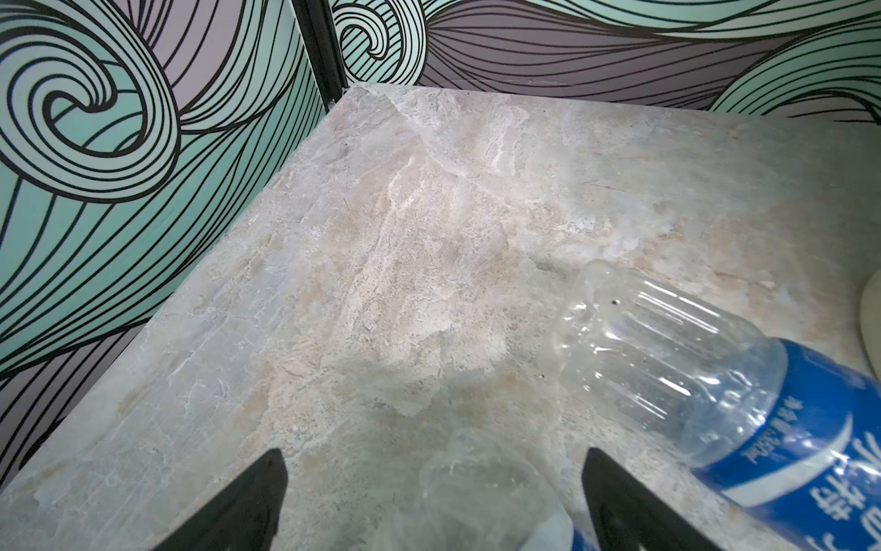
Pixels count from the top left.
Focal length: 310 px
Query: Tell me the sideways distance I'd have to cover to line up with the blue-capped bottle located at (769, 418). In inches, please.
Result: right 4.5 in
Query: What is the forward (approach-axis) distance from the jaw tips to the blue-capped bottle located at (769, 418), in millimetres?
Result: 11 mm
